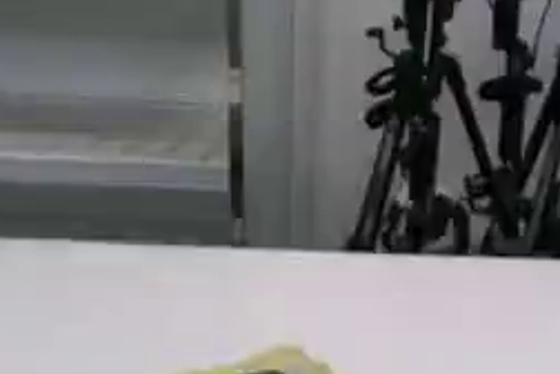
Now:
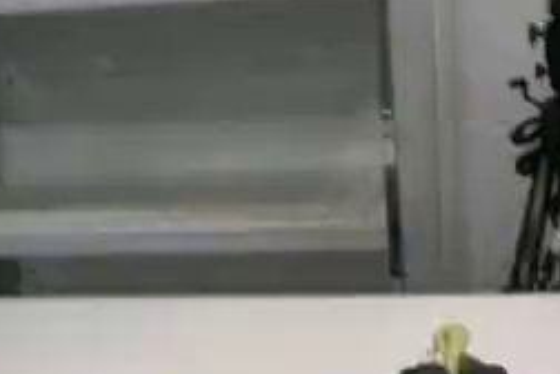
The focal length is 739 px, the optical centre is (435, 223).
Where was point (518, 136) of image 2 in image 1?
[372, 86]
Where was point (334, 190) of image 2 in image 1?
[176, 125]
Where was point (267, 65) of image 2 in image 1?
out of view
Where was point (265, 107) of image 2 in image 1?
[104, 30]
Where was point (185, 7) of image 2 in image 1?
out of view
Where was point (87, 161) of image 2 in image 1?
out of view
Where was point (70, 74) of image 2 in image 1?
out of view
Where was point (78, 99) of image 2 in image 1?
out of view
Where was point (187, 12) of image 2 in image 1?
out of view
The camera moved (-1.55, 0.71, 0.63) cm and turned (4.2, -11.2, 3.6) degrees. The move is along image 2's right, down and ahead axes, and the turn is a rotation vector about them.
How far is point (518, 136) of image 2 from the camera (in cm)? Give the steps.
Match in image 1: (372, 86)
Lens distortion: small
Corrected for the turn = (372, 86) rotated by (-4.2, 11.2, -3.6) degrees = (510, 141)
Shift in x = 510 - 518 = -8 px, too small to triangulate
Depth by eye ≈ 132.1 cm
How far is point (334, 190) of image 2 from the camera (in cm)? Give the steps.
Match in image 1: (176, 125)
Lens distortion: small
Corrected for the turn = (176, 125) rotated by (-4.2, 11.2, -3.6) degrees = (327, 194)
Shift in x = 327 - 334 = -7 px, too small to triangulate
Depth by eye ≈ 127.2 cm
